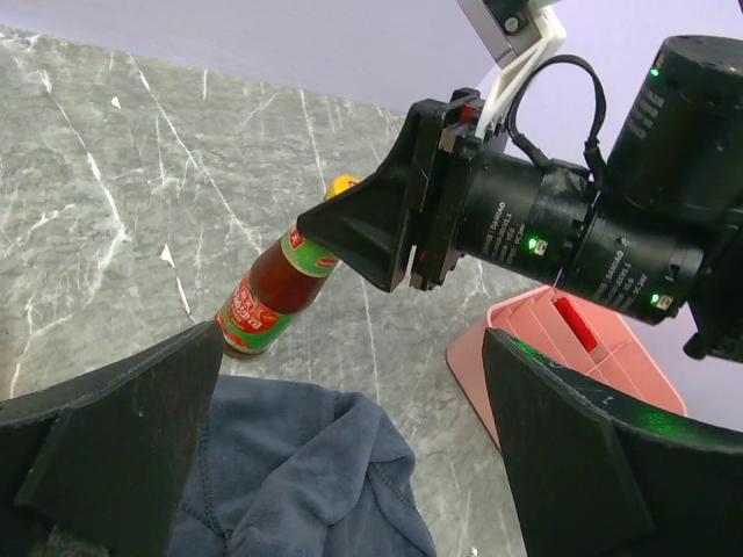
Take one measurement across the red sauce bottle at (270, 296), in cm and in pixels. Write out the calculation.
Actual size: about 4.8 cm
Edges: (244, 276), (295, 316)
Size in pixels = sqrt((295 - 244)^2 + (316 - 276)^2) = 65 px
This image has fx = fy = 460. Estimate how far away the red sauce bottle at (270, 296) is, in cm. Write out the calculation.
Depth = focal length * actual size / size in pixels = 460 * 4.8 / 65 = 34.0 cm
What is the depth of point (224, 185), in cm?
49.0
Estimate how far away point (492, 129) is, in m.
0.22
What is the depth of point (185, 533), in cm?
28.1
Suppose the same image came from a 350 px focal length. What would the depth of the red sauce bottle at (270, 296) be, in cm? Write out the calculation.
Depth = focal length * actual size / size in pixels = 350 * 4.8 / 65 = 25.8 cm
